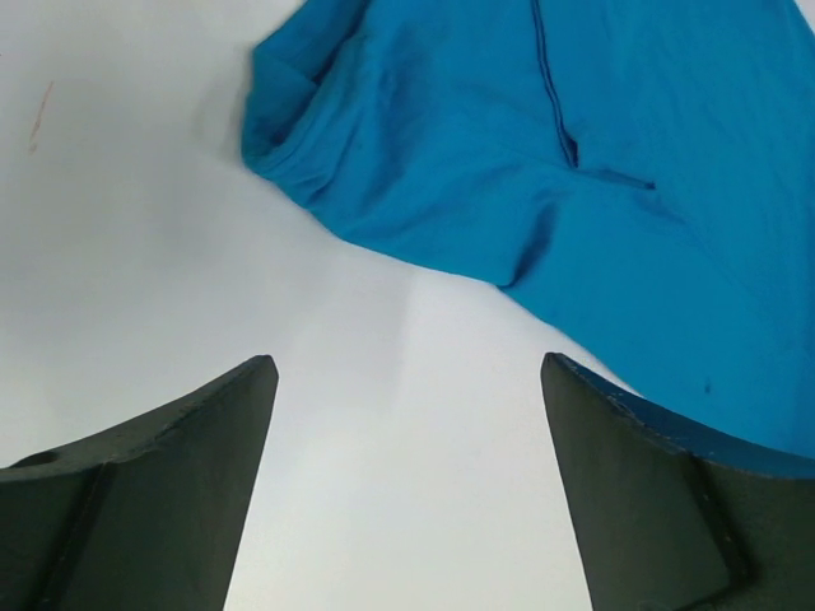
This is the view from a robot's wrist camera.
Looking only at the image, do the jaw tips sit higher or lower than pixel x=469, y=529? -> higher
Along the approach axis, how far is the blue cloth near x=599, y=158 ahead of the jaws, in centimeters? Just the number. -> 15.9
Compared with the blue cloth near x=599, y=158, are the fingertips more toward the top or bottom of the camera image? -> bottom
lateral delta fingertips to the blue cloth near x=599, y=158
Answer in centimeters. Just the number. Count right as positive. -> +10.9
